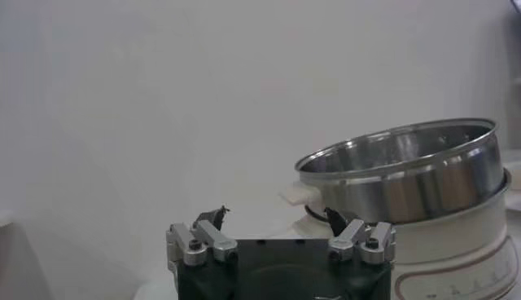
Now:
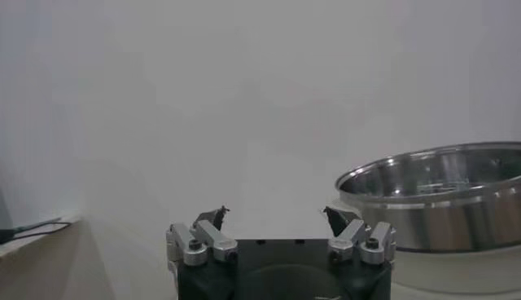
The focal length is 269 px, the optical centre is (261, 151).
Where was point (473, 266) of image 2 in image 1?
[425, 234]
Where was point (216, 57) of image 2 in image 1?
[170, 38]
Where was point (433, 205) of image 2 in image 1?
[389, 177]
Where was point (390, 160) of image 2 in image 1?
[349, 142]
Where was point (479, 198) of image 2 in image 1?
[429, 167]
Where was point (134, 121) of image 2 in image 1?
[78, 108]
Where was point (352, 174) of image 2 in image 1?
[312, 156]
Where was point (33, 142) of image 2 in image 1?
out of view
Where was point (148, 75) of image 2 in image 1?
[92, 56]
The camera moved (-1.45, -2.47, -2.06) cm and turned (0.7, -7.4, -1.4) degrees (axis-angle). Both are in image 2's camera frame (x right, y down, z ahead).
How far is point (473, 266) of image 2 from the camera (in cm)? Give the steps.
Same point in image 1: (425, 234)
Lens distortion: small
Without the rotation = (425, 234) rotated by (-0.7, 7.4, 1.4) degrees = (475, 251)
Shift in y = 251 - 266 = -15 px
Pixels from centre = 251 - 151 = 100 px
Depth = (focal length × move down - pixels from centre × move ahead) / shift = (269 × (-2.47) - 100 × (-2.06)) / (-15) = (-664.43 - (-206)) / (-15) = -458.43 / (-15) = 30.6 cm
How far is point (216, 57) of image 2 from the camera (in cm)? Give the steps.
Same point in image 1: (170, 38)
Lens distortion: small
Without the rotation = (170, 38) rotated by (-0.7, 7.4, 1.4) degrees = (210, 44)
Shift in y = 44 - 57 = -13 px
Pixels from centre = 44 - 151 = -107 px
Depth = (focal length × move down - pixels from centre × move ahead) / shift = (269 × (-2.47) - (-107) × (-2.06)) / (-13) = (-664.43 - 220.42) / (-13) = -884.85 / (-13) = 68.1 cm
